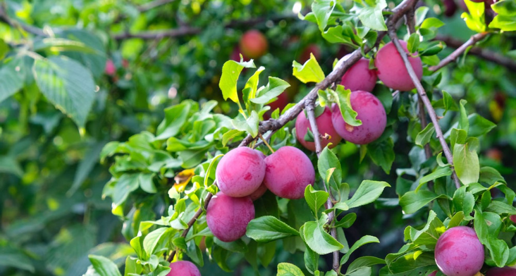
Question: Measured side to side, is the unripe plum at (364, 114) larger than 1.8 cm?
Answer: yep

Question: The green leaf at (66, 86): how wide? Give it in centimeters.
Answer: 5.8

Question: Okay, and how long is the plum cluster at (253, 184)? Give it in centimeters.
Answer: 9.2

Question: What distance separates the plum cluster at (253, 184) from the unripe plum at (364, 114)? Give it in centimeters.
Answer: 11.0

Question: What does the brown branch at (330, 198) measure lengthwise? Give it in centimeters.
Answer: 13.5

